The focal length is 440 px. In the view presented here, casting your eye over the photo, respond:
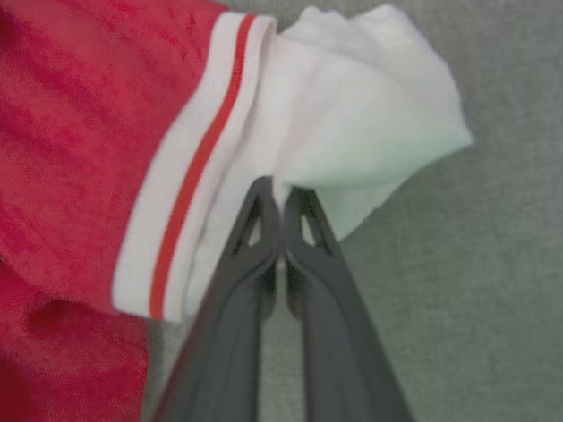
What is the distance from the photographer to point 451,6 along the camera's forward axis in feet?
0.41

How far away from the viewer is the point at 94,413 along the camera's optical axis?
14.7 cm

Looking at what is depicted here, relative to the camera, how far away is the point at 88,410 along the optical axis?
147 mm

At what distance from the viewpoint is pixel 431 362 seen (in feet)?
0.46

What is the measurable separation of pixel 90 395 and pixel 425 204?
12.2 cm

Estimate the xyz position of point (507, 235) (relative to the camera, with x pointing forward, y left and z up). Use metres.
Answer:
(0.132, -0.067, -0.007)

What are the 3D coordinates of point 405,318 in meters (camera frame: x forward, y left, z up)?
(0.138, -0.038, -0.032)

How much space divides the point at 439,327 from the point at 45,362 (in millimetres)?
121

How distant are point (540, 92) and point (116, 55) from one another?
4.87 inches

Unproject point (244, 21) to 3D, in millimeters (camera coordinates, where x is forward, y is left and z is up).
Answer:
(118, 10, 54)

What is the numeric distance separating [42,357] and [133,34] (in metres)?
0.10

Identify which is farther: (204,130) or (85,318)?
(85,318)

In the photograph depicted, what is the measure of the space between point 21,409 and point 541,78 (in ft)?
0.62

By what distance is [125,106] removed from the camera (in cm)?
11.9

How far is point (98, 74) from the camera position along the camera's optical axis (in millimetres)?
120

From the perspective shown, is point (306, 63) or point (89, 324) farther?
point (89, 324)

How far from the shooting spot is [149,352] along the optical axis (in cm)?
15.1

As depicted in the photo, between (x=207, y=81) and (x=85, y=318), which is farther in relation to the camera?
(x=85, y=318)

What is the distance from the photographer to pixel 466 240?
0.13 meters

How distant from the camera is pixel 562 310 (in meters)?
0.13
